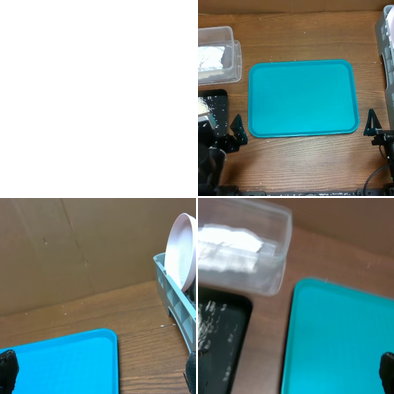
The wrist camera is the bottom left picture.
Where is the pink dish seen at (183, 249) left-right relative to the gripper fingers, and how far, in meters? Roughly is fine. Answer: right: 0.20 meters
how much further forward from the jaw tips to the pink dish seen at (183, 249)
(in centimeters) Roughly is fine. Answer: 36 centimeters
